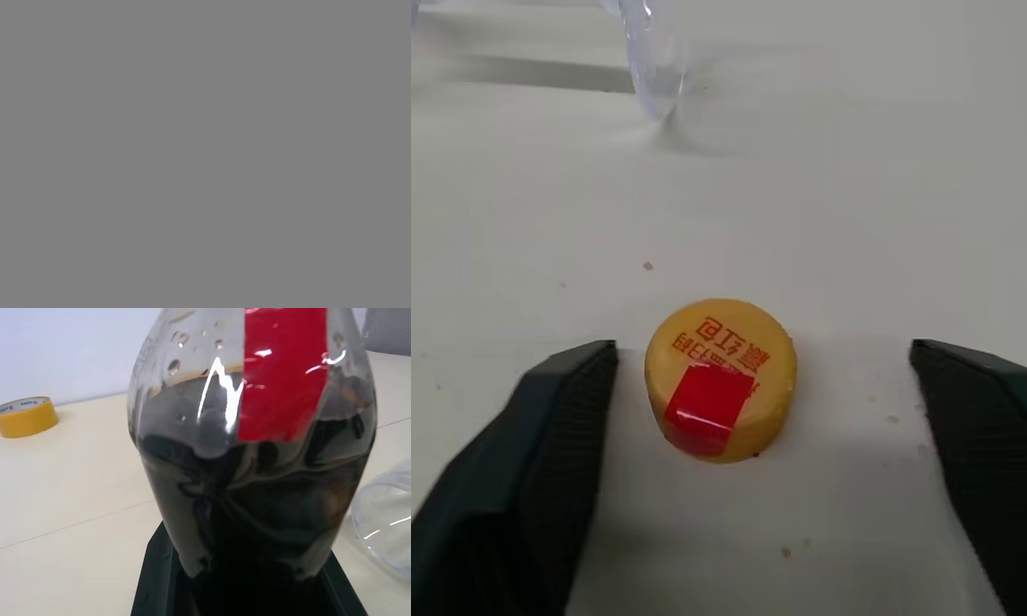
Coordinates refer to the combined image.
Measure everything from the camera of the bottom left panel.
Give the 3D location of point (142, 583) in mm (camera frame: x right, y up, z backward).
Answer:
(-19, -36, -74)

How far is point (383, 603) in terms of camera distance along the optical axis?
13.8 centimetres

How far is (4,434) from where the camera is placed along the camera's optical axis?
1.229 feet

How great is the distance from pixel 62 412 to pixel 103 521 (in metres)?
0.339

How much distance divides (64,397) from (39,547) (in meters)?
0.378

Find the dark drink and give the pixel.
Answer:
(256,519)

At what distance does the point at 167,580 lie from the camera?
0.197ft

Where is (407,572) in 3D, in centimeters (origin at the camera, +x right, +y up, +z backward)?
(12.2, -6.7, -15.1)

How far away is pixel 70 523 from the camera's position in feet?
0.699

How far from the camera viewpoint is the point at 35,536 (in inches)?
8.10

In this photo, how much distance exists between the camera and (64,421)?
0.431 m

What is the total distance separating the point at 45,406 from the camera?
39.5cm

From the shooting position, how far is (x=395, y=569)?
15.3 centimetres
